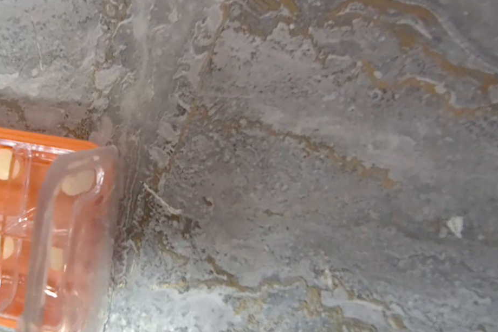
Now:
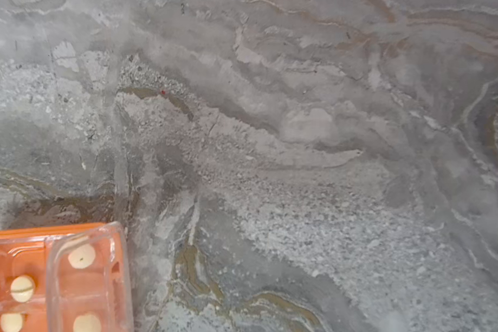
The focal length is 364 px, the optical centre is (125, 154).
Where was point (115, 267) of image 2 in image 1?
moved
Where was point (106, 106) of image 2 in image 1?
out of view
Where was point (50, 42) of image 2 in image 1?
out of view
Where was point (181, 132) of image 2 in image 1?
out of view
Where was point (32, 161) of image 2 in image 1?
out of view
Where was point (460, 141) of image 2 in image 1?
out of view
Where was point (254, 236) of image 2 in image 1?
out of view
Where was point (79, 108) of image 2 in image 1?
out of view
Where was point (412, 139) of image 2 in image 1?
out of view
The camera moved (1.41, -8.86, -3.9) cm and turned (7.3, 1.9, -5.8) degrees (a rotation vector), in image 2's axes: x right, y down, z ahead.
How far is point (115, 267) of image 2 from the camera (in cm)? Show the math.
In image 1: it moved, so can't triangulate
Depth ≈ 16.7 cm
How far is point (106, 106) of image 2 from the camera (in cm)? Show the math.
In image 1: out of view, so can't triangulate
Depth ≈ 18.8 cm
